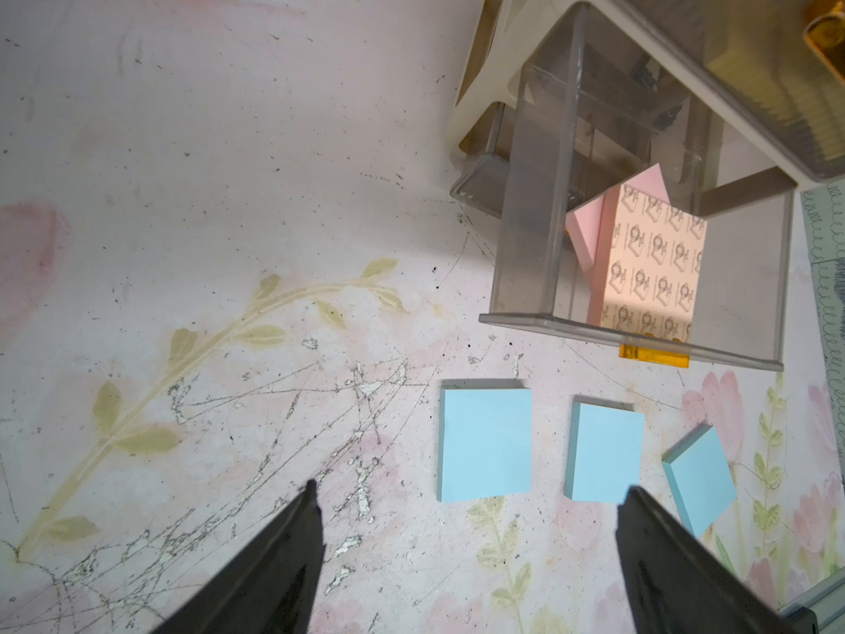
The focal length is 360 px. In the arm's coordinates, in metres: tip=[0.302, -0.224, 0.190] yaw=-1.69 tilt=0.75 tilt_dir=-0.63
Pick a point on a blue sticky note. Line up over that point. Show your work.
Blue sticky note: pixel (484, 417)
Going straight down, the gripper lands at: (371, 425)
Offset right in the image ≈ 0.083 m
Offset up in the image ≈ 0.002 m
Image right, in the arm's axes = (cos(yaw), sin(yaw)) = (cos(-1.69), sin(-1.69)) = (-0.119, -0.993)
Image up, in the arm's axes = (-sin(yaw), cos(yaw)) = (0.993, -0.119)
Move = offset right * image right + offset up * image up = 0.083 * (-0.119, -0.993) + 0.002 * (0.993, -0.119) = (-0.008, -0.083) m
New position = tip + move = (0.302, -0.224) + (-0.008, -0.083) = (0.294, -0.307) m
Distance to move = sqrt((-0.008)^2 + (-0.083)^2) = 0.083 m
Lined up already (within 0.02 m)? 0.083 >= 0.02, so no
